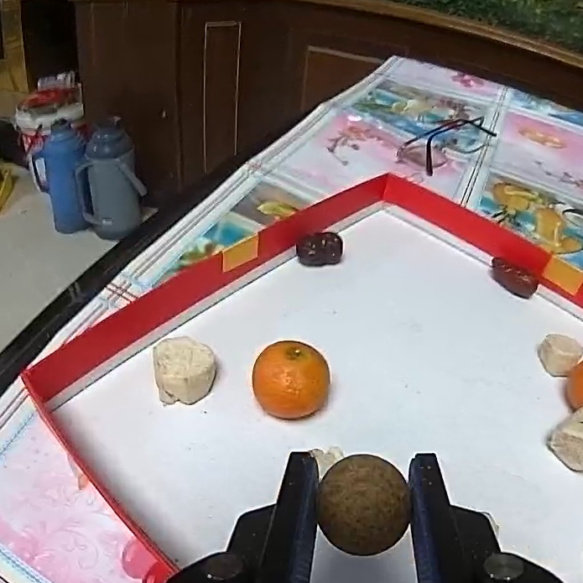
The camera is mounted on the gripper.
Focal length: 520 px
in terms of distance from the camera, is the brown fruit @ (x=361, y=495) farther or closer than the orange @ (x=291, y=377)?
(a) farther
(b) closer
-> (b)
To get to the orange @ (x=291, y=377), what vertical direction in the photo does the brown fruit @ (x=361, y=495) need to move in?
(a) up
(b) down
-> (a)
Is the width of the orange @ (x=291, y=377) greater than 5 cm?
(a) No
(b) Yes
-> (a)
